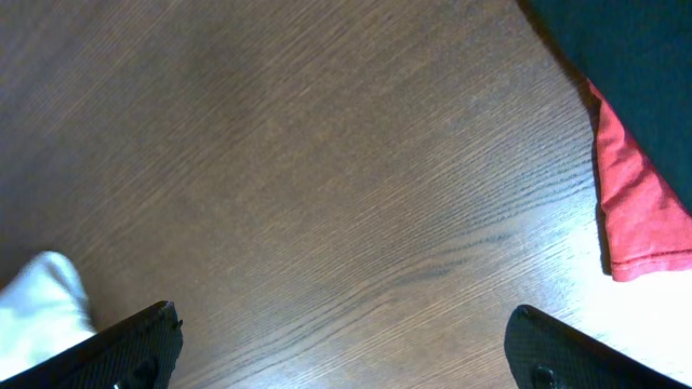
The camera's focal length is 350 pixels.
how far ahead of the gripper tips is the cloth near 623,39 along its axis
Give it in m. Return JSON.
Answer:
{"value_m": 0.150}
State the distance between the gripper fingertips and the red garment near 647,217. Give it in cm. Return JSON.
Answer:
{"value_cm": 23.8}
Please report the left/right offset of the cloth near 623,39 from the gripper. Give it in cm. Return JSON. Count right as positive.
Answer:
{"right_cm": 16.2}
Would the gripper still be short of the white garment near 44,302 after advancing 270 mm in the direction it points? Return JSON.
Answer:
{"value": false}
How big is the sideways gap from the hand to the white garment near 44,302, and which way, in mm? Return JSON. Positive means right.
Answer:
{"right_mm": -282}
